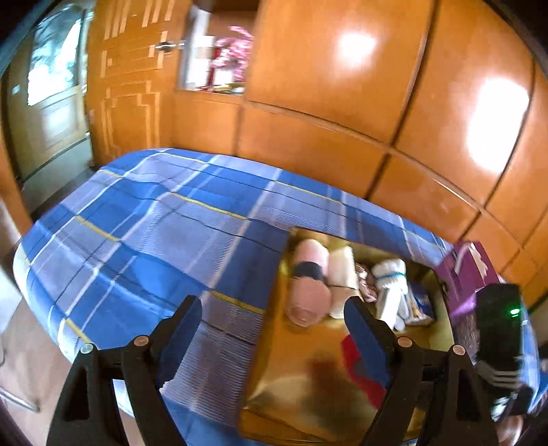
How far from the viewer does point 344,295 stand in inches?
10.22

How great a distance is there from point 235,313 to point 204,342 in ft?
0.184

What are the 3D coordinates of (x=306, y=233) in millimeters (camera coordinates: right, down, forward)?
(53, -9, 317)

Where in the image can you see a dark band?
(309, 270)

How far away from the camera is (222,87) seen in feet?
1.615

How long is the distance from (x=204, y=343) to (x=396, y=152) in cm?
55.9

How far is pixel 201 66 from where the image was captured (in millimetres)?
638

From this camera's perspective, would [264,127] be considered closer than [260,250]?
No

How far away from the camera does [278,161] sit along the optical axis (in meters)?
0.545

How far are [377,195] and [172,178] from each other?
52.4cm

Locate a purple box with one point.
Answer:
[465, 271]

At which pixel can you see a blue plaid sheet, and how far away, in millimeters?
[144, 233], 298 millimeters

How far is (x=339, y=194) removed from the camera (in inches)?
19.83

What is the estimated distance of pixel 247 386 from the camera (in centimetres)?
16.1

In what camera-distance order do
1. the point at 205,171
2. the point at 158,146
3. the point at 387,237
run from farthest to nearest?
the point at 158,146 > the point at 205,171 > the point at 387,237

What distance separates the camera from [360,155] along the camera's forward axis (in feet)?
1.534

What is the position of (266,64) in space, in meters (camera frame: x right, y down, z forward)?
(-0.013, -0.418, 0.376)

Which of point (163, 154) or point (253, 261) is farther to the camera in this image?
point (163, 154)

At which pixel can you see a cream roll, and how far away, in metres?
(342, 271), 0.291 metres

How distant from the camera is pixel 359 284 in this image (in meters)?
0.283

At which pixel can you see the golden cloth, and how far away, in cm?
(308,356), 22.1 cm

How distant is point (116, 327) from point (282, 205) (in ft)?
1.194
